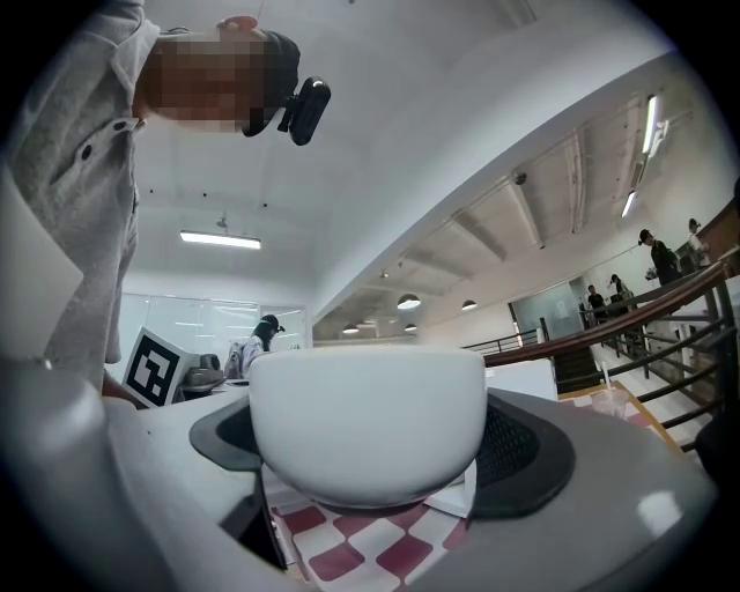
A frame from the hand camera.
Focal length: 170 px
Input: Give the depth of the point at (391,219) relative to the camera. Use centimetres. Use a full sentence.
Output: Along the camera's viewing axis, the point at (391,219) is 169.2 cm out.
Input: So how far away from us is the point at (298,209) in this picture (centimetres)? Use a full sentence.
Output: Relative to the camera, the point at (298,209) sits at a depth of 269.2 cm.
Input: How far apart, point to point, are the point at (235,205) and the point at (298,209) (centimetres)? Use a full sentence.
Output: Measured in 3D, the distance from the point at (235,205) to the point at (298,209) is 108.7 cm.
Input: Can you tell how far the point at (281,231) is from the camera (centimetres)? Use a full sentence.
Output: The depth of the point at (281,231) is 302.5 cm.
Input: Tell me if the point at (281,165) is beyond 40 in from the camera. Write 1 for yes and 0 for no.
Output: 1
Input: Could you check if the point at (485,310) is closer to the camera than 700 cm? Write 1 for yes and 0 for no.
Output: 1
